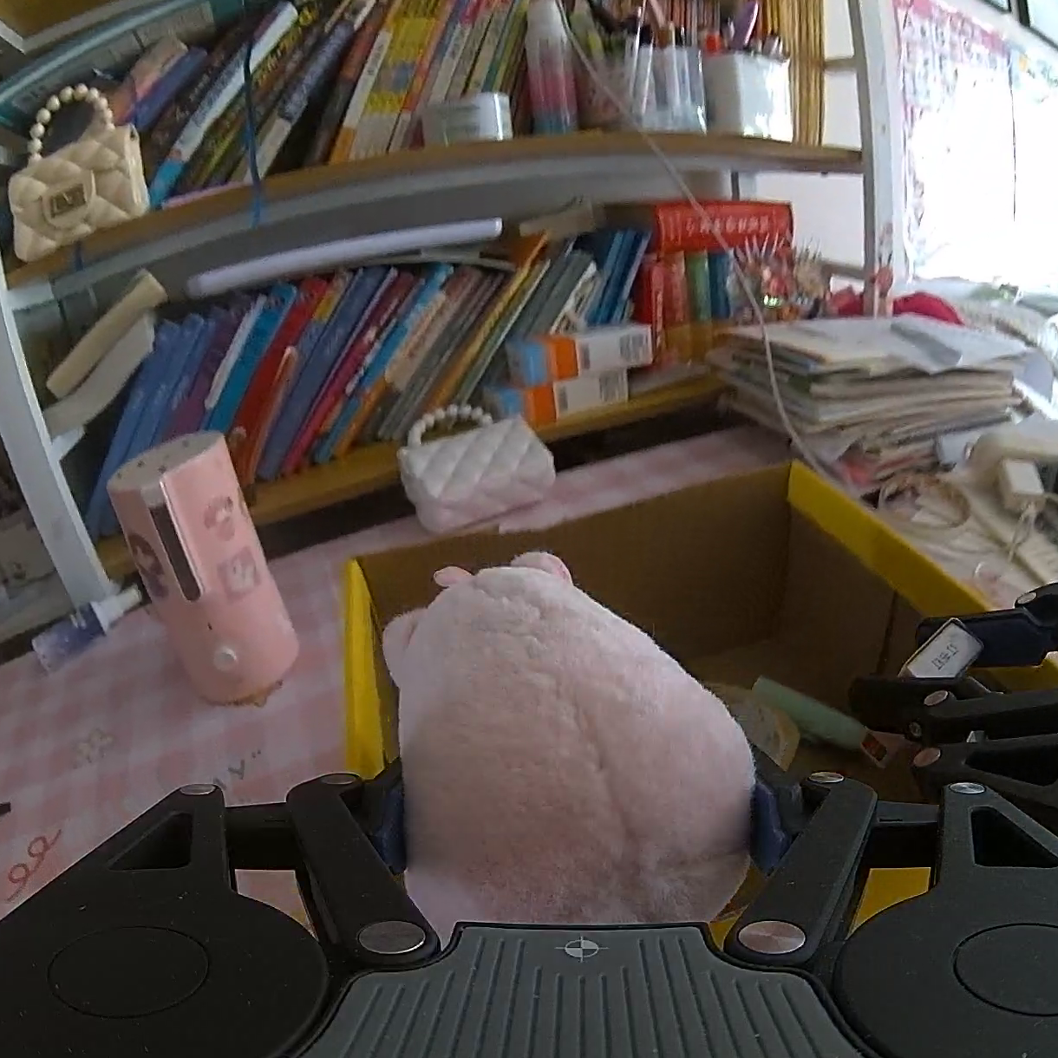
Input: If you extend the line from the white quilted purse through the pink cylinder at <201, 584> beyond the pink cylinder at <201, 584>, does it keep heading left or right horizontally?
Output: Left
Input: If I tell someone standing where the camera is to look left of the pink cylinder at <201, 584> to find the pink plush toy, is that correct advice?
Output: No
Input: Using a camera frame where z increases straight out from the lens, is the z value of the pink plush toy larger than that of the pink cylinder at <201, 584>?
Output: No
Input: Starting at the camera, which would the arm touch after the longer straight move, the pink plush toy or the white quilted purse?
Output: The white quilted purse
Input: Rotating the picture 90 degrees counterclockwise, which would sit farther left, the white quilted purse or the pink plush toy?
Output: The white quilted purse
